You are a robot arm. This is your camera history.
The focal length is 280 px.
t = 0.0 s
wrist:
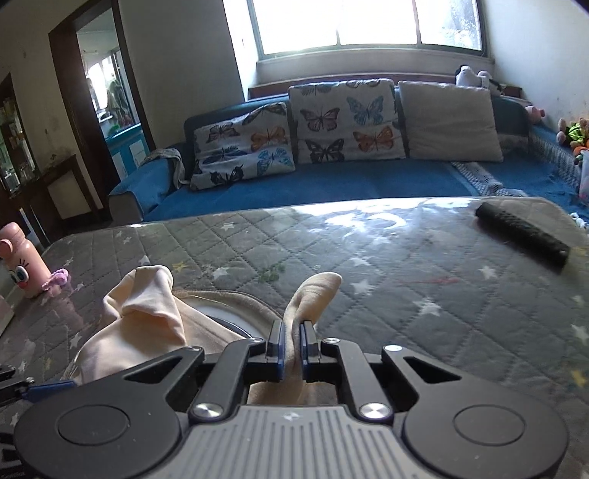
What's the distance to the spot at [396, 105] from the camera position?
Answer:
Estimated at 143 centimetres.
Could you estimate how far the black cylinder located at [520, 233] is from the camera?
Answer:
I'd estimate 31 centimetres.
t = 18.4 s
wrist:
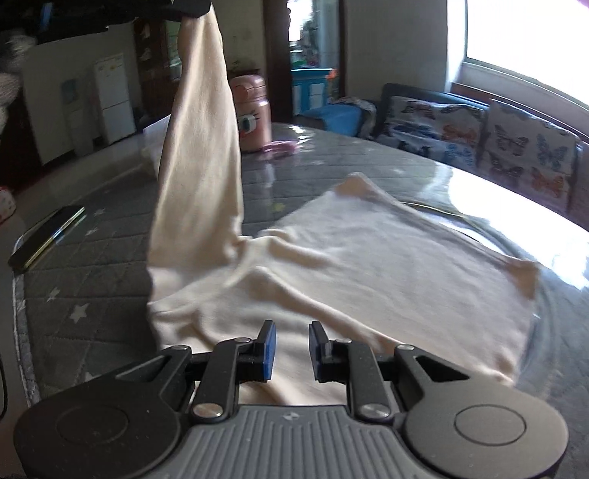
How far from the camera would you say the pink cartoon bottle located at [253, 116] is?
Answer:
50 centimetres.
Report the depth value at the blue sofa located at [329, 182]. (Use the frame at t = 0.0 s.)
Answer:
131 centimetres.
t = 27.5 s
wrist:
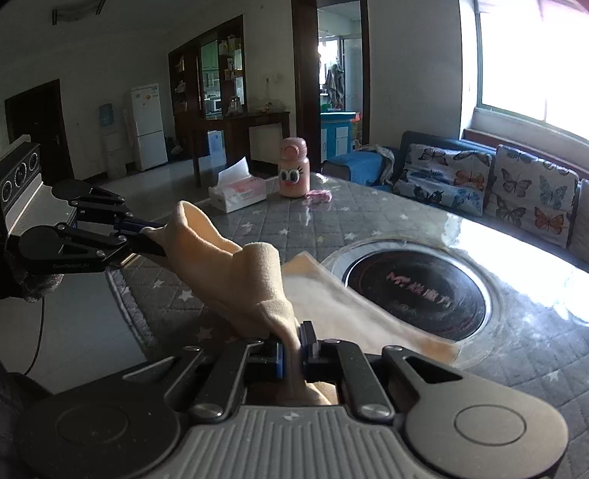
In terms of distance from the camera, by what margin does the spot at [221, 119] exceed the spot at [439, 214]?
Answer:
About 201 centimetres.
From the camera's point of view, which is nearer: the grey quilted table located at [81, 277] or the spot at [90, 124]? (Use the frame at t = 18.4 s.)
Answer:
The grey quilted table located at [81, 277] is nearer the lens.
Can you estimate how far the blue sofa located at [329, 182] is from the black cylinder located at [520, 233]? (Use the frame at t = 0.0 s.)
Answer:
Best guess: 104 centimetres.
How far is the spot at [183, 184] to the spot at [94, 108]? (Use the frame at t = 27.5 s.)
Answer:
Around 250 centimetres, point to point.
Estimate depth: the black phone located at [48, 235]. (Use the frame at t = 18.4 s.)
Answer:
Approximately 33 centimetres.
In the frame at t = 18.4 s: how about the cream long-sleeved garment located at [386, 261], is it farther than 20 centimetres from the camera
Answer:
yes
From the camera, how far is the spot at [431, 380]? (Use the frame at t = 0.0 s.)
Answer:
The spot at [431, 380] sits about 7 centimetres away.
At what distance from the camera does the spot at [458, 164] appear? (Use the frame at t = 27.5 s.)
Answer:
Roughly 159 centimetres.
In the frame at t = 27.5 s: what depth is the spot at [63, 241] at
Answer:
The spot at [63, 241] sits about 18 centimetres away.
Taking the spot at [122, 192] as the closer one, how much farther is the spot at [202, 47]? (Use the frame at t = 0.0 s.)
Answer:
The gap is 27 centimetres.
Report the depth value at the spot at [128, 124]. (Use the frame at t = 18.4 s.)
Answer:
Its depth is about 371 centimetres.
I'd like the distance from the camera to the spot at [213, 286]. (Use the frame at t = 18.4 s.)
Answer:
Maybe 23 centimetres.
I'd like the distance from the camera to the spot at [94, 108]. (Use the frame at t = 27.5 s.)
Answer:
Roughly 352 centimetres.
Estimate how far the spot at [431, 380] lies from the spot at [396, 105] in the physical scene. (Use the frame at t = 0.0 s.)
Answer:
That's roughly 167 centimetres.
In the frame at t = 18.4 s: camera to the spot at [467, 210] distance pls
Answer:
Roughly 36 centimetres from the viewpoint.
